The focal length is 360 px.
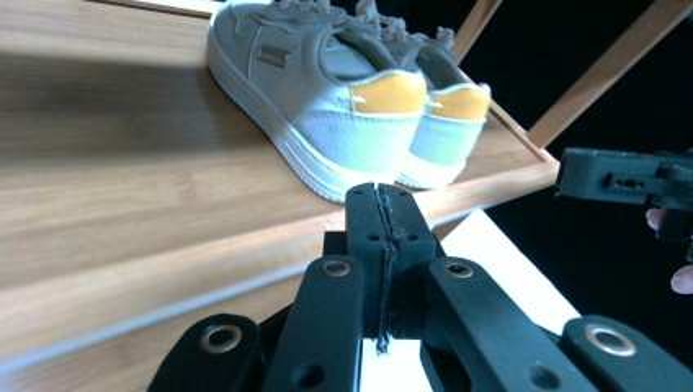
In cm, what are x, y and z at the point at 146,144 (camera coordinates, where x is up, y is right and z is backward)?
(2.3, -9.0, -16.0)

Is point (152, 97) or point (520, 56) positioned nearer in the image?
point (152, 97)

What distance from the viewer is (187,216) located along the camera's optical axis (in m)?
0.14

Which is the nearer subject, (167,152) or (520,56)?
(167,152)

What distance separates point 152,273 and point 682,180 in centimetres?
24.3

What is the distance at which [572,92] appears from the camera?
1.005ft

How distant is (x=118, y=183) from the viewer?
0.464 ft

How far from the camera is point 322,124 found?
16.5cm

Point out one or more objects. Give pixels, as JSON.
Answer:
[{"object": "shoes", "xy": [327, 105]}]

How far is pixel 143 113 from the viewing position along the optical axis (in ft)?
0.56

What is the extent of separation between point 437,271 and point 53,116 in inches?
6.68

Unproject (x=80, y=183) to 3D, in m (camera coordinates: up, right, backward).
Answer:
(0.004, -0.101, -0.135)

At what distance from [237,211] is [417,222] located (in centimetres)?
9.6

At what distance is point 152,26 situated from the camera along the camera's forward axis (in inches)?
8.67

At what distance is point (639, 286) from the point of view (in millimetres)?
636

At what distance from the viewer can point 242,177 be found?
171 mm

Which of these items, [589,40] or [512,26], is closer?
[589,40]

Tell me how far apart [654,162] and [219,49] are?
0.24m
